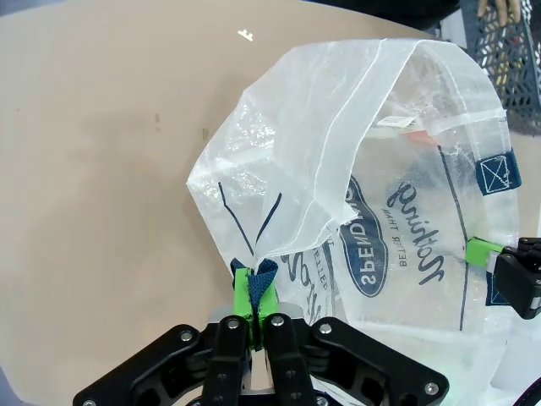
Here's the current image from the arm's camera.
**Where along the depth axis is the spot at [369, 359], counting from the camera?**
8.9 centimeters

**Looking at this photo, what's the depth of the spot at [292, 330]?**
10.5 centimeters

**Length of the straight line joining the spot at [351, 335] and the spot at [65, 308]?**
37.7 centimeters

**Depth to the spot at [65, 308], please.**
31.7 centimeters

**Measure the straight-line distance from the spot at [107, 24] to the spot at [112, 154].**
16.7 centimeters

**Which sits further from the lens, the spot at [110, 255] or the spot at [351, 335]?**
the spot at [110, 255]

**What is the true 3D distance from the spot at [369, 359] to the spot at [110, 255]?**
33.3 centimeters

